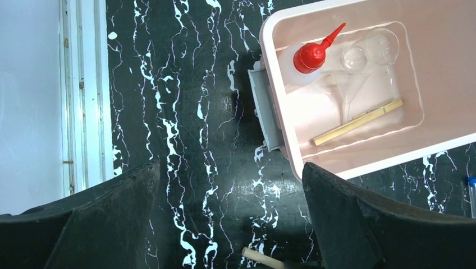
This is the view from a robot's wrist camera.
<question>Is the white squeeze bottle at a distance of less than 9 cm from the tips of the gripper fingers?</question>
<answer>no</answer>
